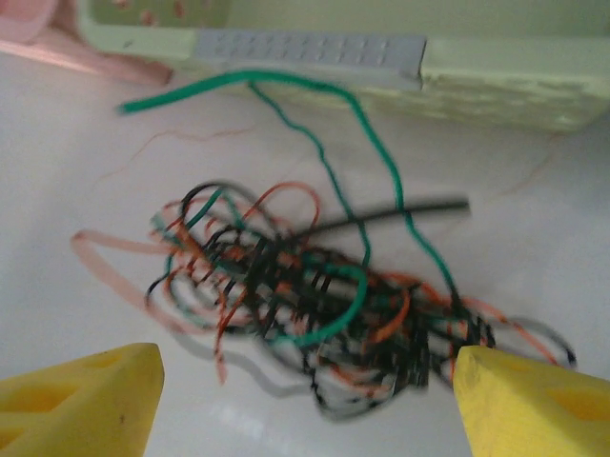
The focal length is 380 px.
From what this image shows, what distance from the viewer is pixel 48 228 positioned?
27.2 cm

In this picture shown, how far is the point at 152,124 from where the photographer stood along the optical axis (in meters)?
0.24

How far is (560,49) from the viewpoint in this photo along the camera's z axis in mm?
92

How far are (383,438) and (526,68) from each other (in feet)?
0.53

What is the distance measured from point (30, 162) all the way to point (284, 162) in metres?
0.21

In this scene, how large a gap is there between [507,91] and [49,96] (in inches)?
12.26

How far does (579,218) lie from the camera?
0.15m

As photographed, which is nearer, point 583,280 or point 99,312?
point 583,280

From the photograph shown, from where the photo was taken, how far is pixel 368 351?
0.15 metres

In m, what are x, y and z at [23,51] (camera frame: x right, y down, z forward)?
(-0.190, -0.120, 0.252)

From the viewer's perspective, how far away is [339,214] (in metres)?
0.19

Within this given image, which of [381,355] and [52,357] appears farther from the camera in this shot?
[52,357]

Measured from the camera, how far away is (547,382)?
72mm

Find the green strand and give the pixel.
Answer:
(295, 80)

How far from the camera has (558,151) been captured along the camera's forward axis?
0.518 ft

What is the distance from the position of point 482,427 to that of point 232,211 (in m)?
0.16

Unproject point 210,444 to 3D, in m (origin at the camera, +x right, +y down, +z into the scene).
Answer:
(-0.052, 0.121, 0.208)

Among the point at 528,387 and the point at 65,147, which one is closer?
the point at 528,387
